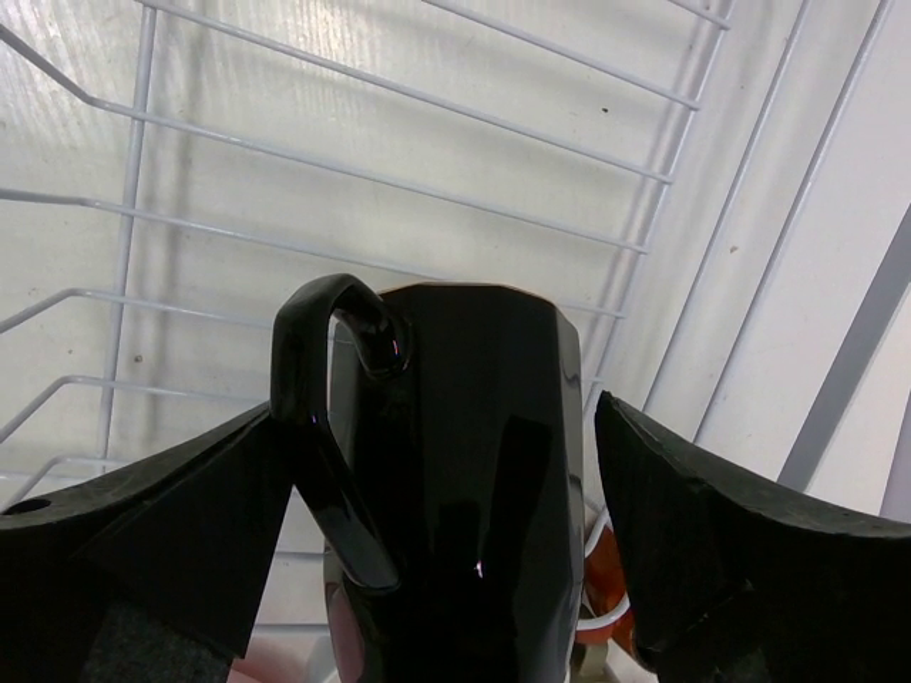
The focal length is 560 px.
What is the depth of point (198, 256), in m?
0.208
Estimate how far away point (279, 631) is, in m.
0.274
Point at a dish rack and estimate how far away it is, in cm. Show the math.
Location: (523, 145)
Endpoints: (22, 252), (733, 252)
Apparent size = 733 - 22 = 711 px
Real size ~ 29.6 cm
Depth = focal length * real size / apparent size = 560 * 29.6 / 711 = 23.3 cm
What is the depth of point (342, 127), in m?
0.206
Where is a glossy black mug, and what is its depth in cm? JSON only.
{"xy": [441, 483], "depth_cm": 14.5}
